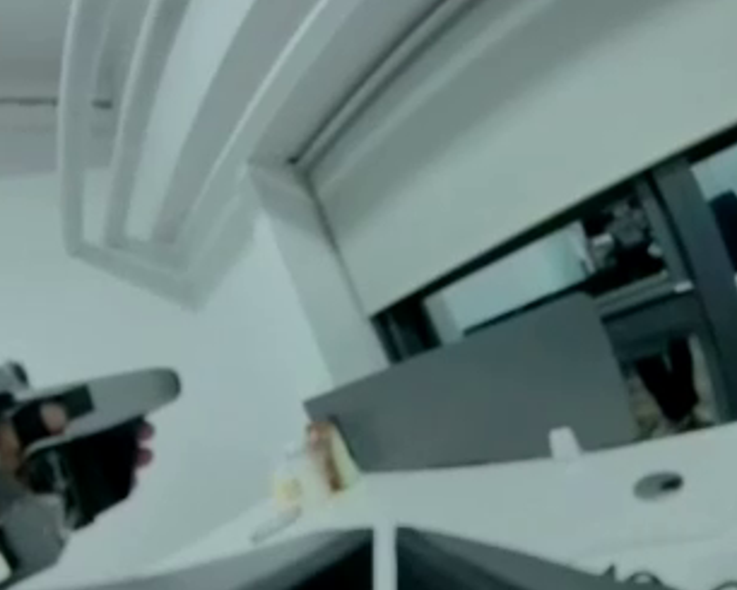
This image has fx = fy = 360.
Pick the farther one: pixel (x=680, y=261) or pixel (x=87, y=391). pixel (x=680, y=261)
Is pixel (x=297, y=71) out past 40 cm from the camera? yes
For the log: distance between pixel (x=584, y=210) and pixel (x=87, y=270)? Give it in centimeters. 187.4 cm
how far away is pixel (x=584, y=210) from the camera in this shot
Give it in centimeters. 74.3 cm
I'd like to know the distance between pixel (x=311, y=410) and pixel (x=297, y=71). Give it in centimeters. 94.0 cm
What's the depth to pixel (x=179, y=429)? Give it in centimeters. 135.8 cm
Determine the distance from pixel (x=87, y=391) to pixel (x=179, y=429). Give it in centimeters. 142.7 cm
